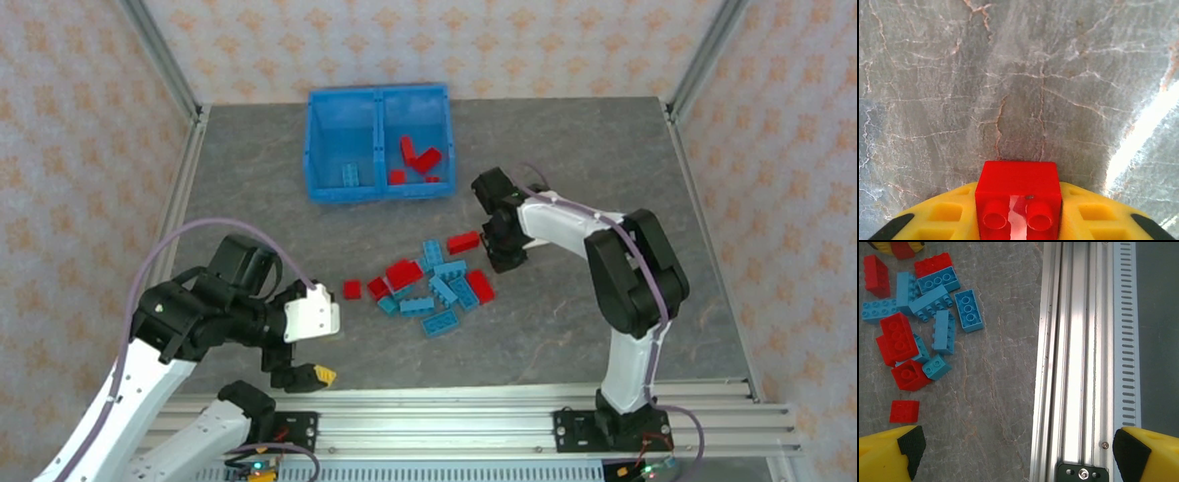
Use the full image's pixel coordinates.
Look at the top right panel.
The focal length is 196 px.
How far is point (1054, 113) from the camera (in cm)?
7.7
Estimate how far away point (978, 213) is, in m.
0.063
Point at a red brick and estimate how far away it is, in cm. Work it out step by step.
Location: (1019, 192)
Edges: (975, 200), (1061, 200)
Size in pixels = 1061 - 975 = 86 px
True size ≈ 3.1 cm
Distance = focal length × true size / size in pixels = 196 × 3.1 / 86 = 7.1 cm
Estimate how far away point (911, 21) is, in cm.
7.3
